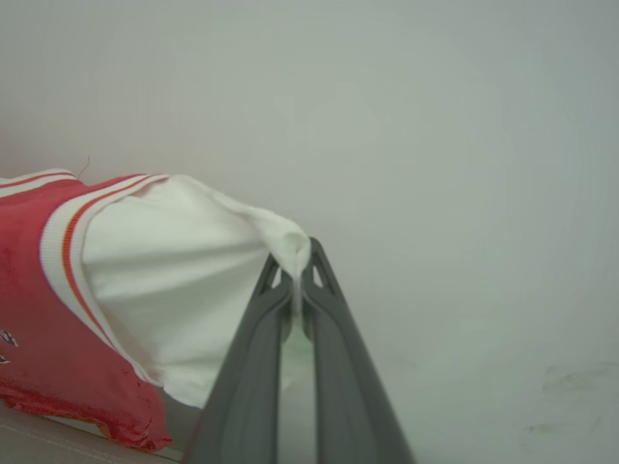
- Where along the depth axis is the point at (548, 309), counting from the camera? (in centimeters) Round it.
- 31 cm.
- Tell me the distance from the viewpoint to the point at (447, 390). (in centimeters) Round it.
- 37 cm.
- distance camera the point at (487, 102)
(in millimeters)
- 231 mm.
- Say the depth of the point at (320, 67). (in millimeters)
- 224 mm.
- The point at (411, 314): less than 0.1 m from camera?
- No.
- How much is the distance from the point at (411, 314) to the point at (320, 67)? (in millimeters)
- 243 mm.
